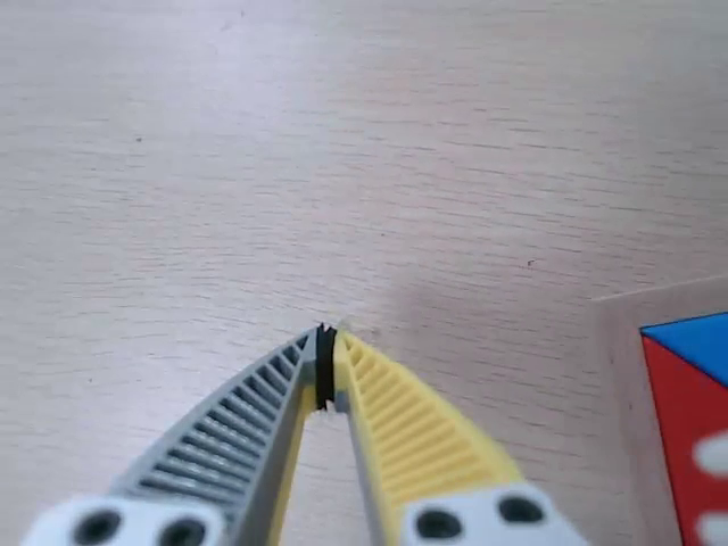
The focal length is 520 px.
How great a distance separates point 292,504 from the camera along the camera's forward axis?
15.7 cm

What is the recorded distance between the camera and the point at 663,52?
149 millimetres

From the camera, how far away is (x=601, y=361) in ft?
0.485

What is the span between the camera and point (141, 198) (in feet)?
0.546

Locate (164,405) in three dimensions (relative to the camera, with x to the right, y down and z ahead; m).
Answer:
(-0.059, 0.044, 0.163)

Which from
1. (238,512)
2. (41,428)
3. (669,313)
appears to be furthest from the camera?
(41,428)

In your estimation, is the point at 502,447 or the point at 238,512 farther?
the point at 502,447

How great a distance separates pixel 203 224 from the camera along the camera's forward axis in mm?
163

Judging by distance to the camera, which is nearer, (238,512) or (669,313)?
(238,512)

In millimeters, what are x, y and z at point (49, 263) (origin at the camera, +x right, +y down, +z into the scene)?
(-99, -1, 169)

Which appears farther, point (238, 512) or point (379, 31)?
point (379, 31)

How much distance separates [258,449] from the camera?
87 millimetres

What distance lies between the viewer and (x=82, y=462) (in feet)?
0.544

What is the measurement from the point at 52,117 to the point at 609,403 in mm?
195

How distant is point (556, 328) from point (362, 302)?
5.7 centimetres

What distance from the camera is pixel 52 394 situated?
0.551ft

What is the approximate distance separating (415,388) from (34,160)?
14.9 centimetres

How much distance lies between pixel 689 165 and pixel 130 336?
6.89 inches

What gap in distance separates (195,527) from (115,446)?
111 mm

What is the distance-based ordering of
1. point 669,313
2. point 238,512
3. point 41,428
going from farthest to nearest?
point 41,428 > point 669,313 > point 238,512

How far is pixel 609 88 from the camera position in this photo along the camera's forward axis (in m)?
0.151

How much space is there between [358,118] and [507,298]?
7.0cm

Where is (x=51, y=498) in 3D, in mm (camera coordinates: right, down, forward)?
(-97, 75, 167)
